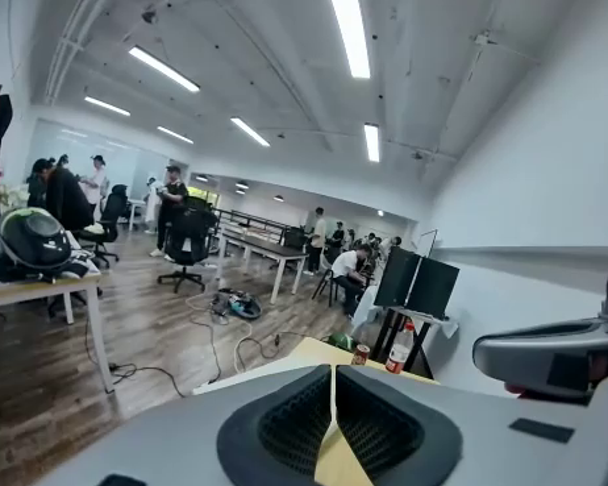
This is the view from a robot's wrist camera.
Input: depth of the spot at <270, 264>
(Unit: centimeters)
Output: 526
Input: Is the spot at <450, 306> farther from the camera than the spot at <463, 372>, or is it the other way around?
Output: spot at <450, 306>
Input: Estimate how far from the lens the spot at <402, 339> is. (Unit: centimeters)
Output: 60
